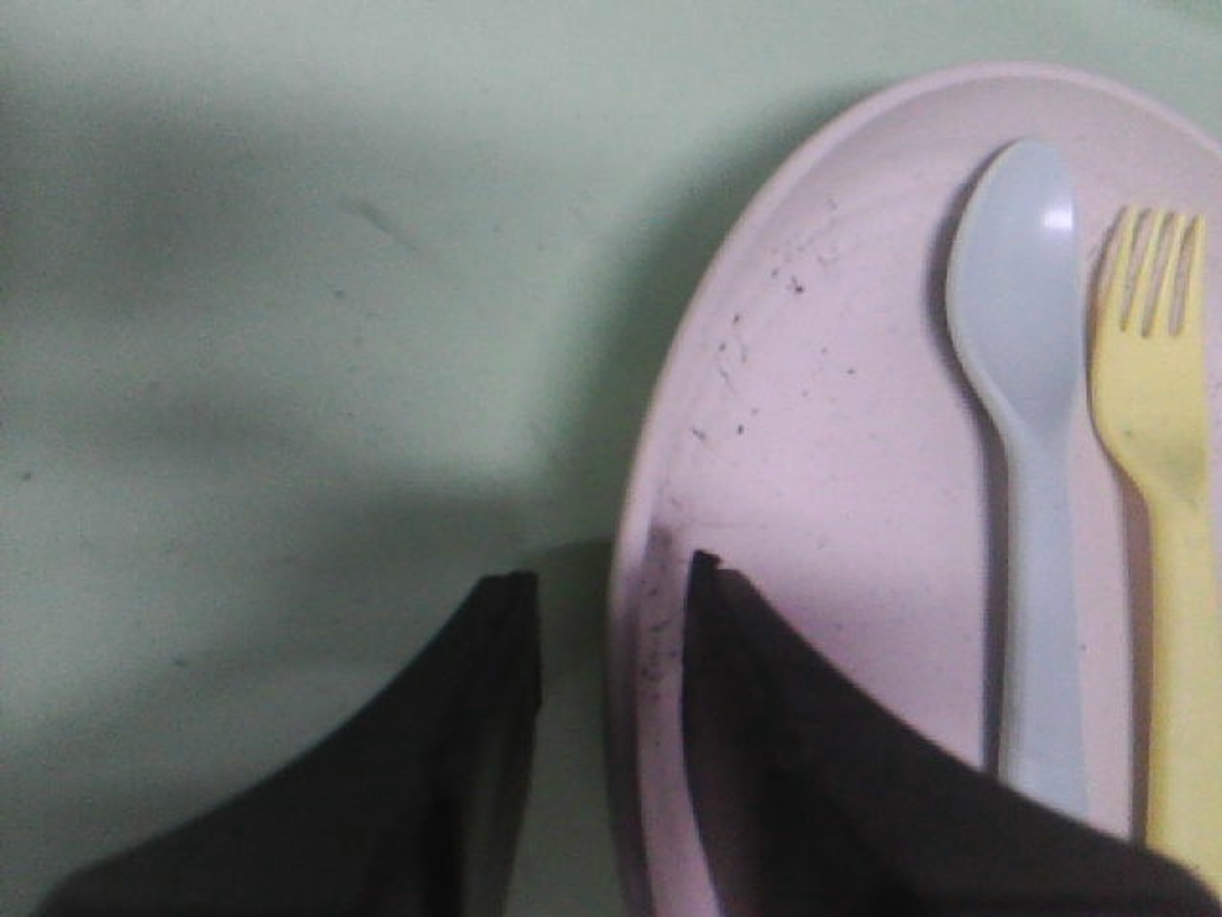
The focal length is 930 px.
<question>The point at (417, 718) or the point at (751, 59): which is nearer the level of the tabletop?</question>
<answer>point at (751, 59)</answer>
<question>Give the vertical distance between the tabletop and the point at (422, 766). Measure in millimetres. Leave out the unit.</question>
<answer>52</answer>
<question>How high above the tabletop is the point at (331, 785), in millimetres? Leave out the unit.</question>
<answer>51</answer>
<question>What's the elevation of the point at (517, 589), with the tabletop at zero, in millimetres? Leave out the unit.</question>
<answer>23</answer>
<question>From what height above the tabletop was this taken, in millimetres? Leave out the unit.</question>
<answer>126</answer>
